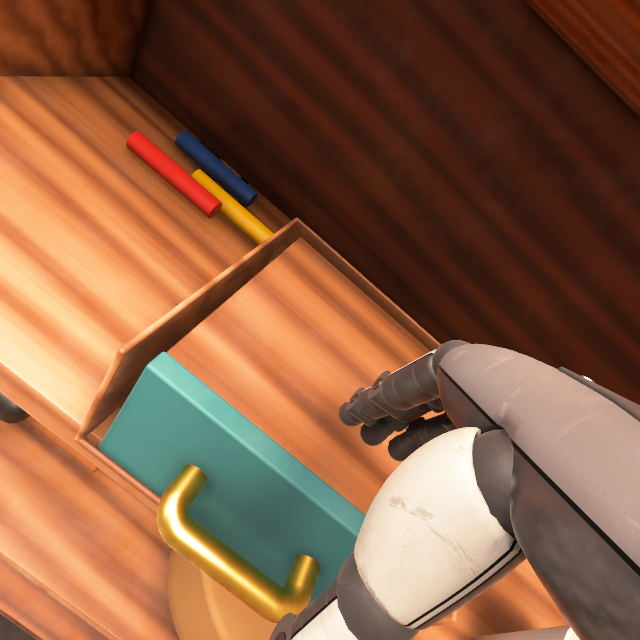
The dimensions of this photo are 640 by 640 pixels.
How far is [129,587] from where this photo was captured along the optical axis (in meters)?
0.56

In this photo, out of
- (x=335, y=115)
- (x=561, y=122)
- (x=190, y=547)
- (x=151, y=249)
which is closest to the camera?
(x=190, y=547)

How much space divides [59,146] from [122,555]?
54.8 cm

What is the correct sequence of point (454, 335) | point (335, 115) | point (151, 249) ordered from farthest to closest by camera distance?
1. point (454, 335)
2. point (335, 115)
3. point (151, 249)

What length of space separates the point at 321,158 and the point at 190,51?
0.704ft

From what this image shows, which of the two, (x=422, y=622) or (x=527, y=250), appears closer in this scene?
(x=422, y=622)

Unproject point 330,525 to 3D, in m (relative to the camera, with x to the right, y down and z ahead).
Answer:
(0.005, 0.107, 0.204)

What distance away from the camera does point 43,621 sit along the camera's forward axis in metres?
0.74

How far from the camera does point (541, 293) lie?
506mm

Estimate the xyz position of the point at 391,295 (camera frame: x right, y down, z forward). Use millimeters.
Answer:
(106, -36, 581)

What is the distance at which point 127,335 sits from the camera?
31.4 centimetres

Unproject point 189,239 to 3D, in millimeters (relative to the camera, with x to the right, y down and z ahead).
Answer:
(-141, -87, 424)

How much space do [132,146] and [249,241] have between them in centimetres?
16.4

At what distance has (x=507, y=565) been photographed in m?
0.07

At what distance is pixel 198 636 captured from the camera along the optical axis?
482 millimetres

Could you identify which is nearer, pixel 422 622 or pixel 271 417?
pixel 422 622

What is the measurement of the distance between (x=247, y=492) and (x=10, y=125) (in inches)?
16.12

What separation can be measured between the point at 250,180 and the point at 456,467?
559mm

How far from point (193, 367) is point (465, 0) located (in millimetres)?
443

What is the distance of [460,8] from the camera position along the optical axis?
1.296 feet

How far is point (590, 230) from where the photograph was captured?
0.45 m

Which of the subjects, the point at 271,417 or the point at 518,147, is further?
the point at 518,147

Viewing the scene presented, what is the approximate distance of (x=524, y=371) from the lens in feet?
0.27
